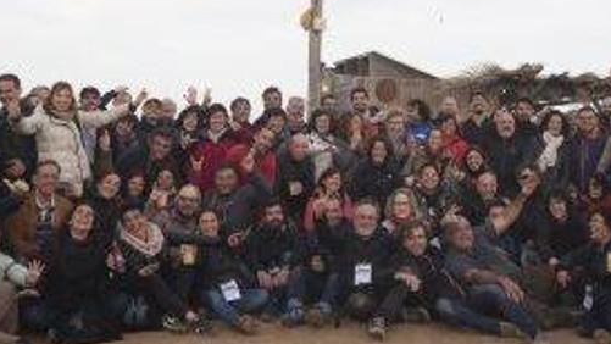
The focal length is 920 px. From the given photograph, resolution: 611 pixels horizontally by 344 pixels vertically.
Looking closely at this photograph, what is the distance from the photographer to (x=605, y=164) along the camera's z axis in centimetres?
886

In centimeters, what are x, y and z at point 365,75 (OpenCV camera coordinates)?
(101, -164, 1551)

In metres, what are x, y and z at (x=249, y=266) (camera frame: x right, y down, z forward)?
(-0.48, 0.81, 8.01)

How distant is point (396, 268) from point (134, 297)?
83.4 inches

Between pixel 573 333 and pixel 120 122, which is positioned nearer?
pixel 573 333

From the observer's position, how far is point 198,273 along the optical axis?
7.70m

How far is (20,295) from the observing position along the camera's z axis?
703 cm

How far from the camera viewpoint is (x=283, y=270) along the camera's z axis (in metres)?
7.90

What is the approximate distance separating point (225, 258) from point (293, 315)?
76 cm

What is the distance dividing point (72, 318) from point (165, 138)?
241 cm

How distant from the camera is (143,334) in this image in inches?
289

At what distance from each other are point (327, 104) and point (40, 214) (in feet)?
12.5

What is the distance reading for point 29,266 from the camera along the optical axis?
716 cm

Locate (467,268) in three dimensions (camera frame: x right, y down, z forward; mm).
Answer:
(1376, 824, 7729)

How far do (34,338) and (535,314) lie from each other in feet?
13.1

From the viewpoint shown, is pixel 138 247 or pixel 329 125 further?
pixel 329 125

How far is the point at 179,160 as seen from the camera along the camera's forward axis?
9.34 metres

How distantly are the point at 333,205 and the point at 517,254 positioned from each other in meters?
1.75

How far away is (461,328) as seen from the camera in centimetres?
749

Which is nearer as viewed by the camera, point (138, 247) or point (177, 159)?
point (138, 247)

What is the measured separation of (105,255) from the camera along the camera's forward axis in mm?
7288
